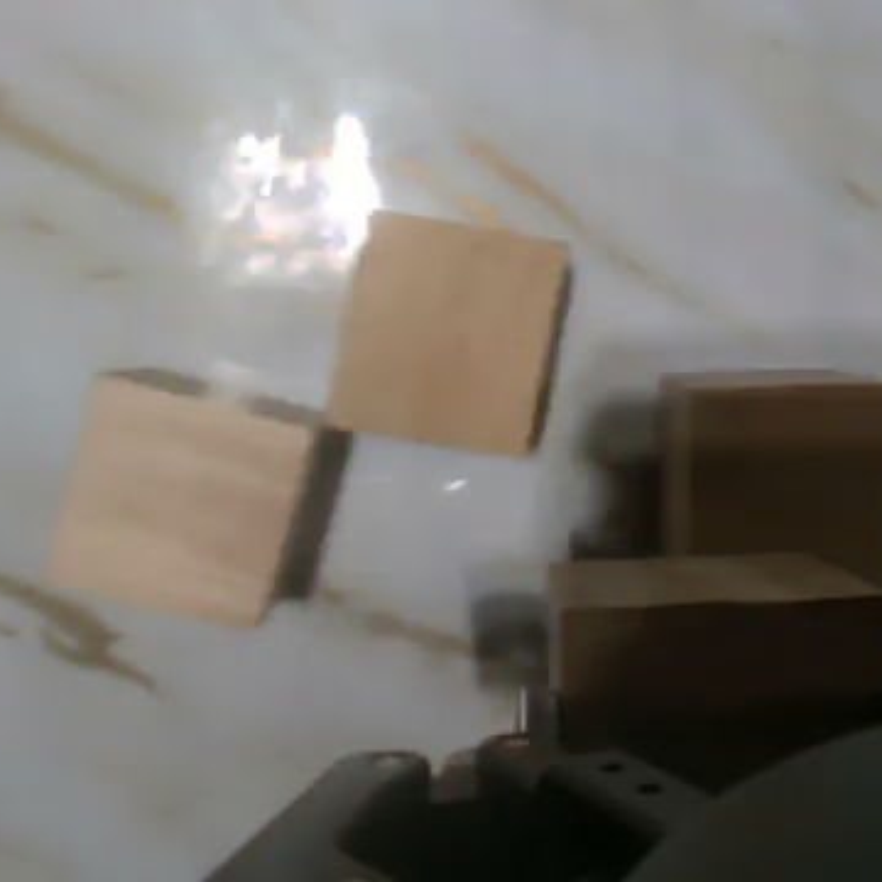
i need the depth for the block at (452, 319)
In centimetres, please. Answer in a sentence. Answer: The block at (452, 319) sits 28.1 centimetres from the camera.
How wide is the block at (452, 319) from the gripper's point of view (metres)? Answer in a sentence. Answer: The breadth of the block at (452, 319) is about 0.053 metres.
